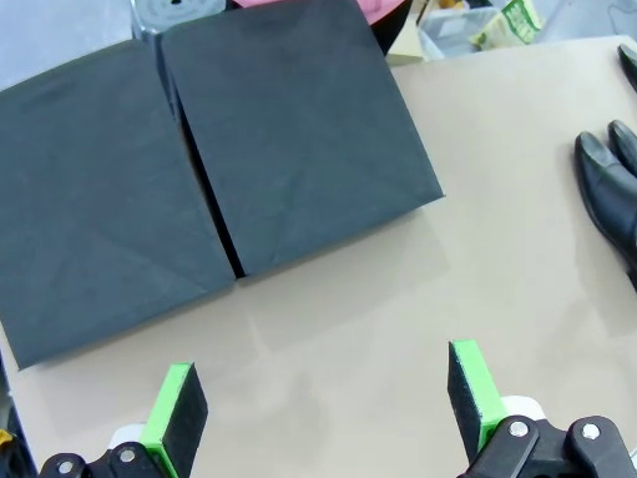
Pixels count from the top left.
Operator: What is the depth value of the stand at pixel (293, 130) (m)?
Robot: 0.415 m.
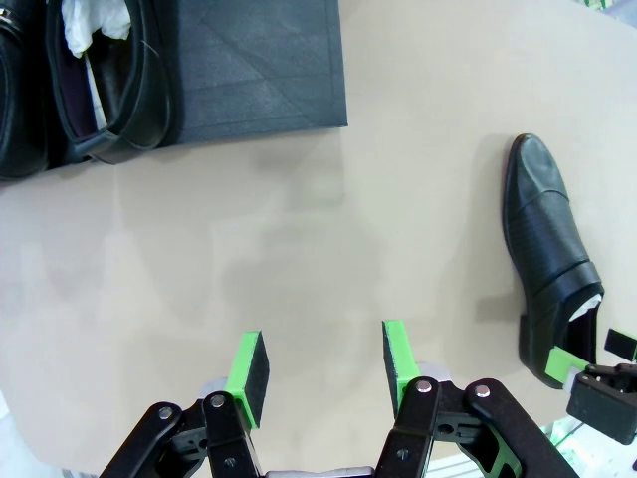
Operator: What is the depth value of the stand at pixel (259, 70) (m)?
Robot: 0.252 m.
